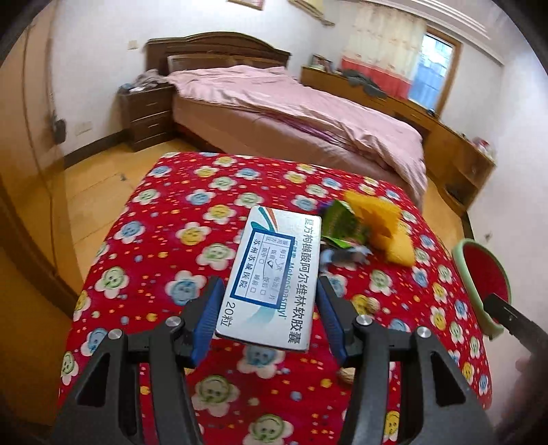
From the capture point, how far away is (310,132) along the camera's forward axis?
93.8 centimetres

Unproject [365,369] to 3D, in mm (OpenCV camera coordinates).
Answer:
(30, 45, 51)

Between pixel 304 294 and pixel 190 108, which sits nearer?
pixel 304 294

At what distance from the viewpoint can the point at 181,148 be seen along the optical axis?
151.3cm

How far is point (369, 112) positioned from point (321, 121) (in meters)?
1.134

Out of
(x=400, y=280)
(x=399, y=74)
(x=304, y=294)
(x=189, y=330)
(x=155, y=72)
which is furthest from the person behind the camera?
(x=399, y=74)

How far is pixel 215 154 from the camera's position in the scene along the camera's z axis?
1.313 feet

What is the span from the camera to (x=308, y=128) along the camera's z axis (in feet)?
3.091

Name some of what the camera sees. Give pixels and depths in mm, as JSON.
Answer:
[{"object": "flat silver-white cardboard medicine box", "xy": [274, 280], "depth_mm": 113}, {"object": "small nut shell", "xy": [372, 304], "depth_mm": 210}, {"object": "red flower-print cloth-covered table", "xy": [164, 218], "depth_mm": 255}]

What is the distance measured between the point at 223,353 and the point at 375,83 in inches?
144.94

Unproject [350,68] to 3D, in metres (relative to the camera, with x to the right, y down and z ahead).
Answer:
(1.296, -2.610, 2.582)

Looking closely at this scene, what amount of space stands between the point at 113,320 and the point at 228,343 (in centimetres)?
11.9

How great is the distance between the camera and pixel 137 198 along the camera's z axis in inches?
10.73

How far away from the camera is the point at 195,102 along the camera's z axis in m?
1.250

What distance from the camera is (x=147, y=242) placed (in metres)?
0.223

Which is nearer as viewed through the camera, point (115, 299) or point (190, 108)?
point (115, 299)

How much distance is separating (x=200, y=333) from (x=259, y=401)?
118mm

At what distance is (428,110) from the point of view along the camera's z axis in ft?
6.934
